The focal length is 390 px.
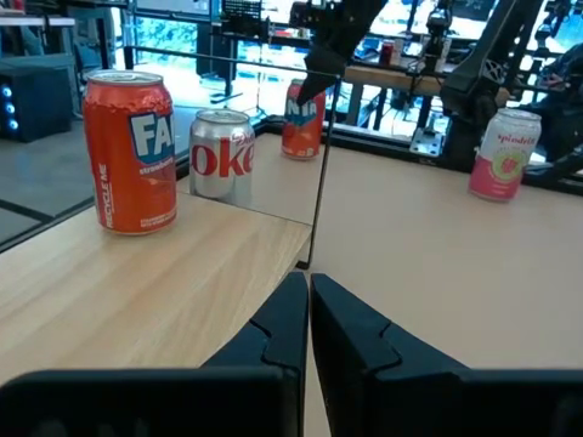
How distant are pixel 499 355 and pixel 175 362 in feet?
0.852

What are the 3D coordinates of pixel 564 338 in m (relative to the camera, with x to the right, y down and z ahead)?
(0.238, 0.105, 0.351)

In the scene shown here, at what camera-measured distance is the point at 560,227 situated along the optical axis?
56.2 cm

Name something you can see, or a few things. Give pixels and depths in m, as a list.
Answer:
- orange can (129, 151): 0.284 m

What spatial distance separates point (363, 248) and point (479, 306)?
13.1cm

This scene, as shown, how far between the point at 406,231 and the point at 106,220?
1.151ft

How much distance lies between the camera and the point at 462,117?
679mm

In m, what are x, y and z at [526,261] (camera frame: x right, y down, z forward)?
(0.271, 0.050, 0.466)

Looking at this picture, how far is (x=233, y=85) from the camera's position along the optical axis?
4005 millimetres

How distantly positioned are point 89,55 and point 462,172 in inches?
154.88

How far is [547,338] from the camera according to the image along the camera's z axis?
13.73 inches

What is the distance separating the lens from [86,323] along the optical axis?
225 mm

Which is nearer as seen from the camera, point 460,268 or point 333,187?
point 460,268

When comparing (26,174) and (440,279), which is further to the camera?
(26,174)

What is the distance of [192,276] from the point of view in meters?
0.279

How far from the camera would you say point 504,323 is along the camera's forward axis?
14.20 inches

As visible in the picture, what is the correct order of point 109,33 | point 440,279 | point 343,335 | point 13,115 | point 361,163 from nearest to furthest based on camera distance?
point 343,335 < point 440,279 < point 361,163 < point 13,115 < point 109,33

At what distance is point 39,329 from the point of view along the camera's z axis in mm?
217
